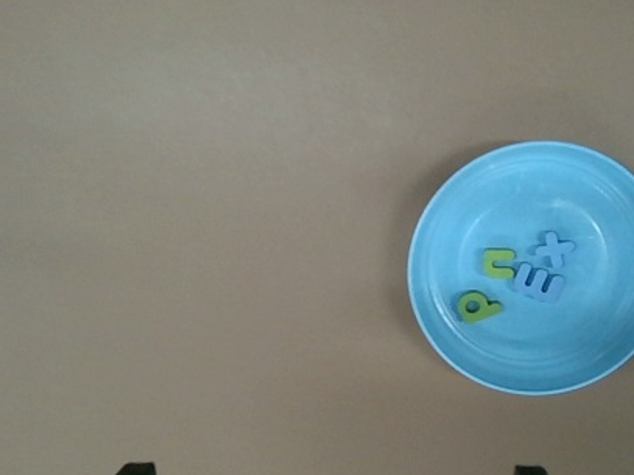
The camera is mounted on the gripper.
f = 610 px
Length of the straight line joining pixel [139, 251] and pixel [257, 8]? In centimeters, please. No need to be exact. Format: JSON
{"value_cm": 22}
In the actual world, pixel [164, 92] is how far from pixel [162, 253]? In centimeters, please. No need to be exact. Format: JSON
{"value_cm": 13}
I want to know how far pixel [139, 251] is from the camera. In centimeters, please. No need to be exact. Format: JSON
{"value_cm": 53}
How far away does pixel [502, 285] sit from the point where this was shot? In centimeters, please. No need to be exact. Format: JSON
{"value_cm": 47}
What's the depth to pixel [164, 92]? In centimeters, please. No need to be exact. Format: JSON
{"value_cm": 50}
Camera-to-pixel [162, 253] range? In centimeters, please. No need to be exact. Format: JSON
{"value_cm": 53}
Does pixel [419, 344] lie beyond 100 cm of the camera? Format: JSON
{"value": false}
